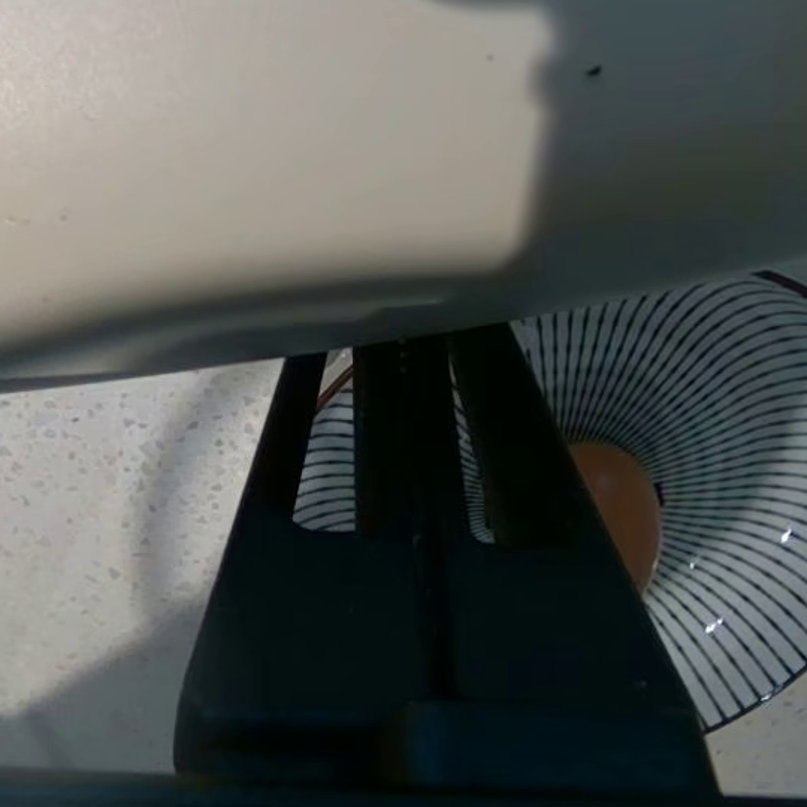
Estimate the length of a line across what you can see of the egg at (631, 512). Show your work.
Physical size: about 3.4 cm
Endpoints: (599, 443), (655, 563)
Apparent size = sqrt((655 - 599)^2 + (563 - 443)^2) = 132 px
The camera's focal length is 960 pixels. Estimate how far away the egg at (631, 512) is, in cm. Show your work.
Depth = focal length * physical size / apparent size = 960 * 3.4 / 132 = 24.7 cm
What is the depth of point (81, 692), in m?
0.316
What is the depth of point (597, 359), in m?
0.258
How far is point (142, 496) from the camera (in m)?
0.281
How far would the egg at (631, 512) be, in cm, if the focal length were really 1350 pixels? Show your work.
Depth = focal length * physical size / apparent size = 1350 * 3.4 / 132 = 34.8 cm
